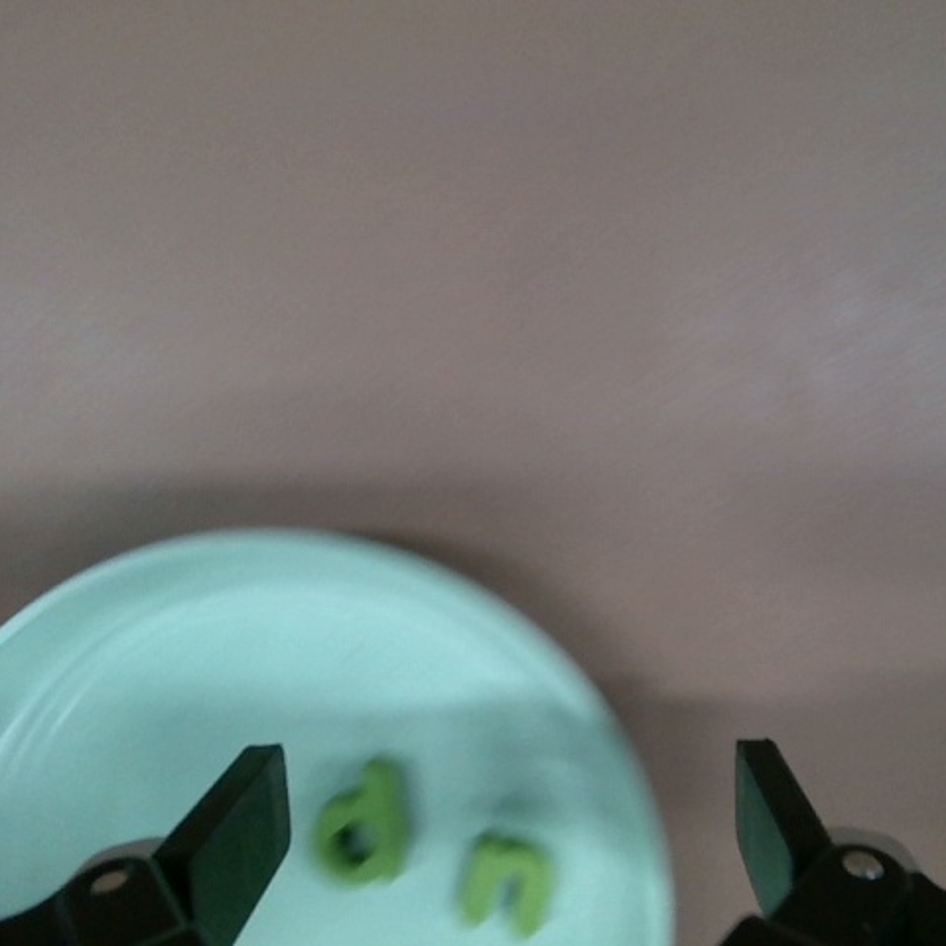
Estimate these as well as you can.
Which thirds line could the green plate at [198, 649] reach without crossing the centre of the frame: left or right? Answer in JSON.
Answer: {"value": "left"}
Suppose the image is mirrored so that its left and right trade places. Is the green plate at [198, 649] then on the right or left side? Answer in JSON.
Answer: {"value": "right"}
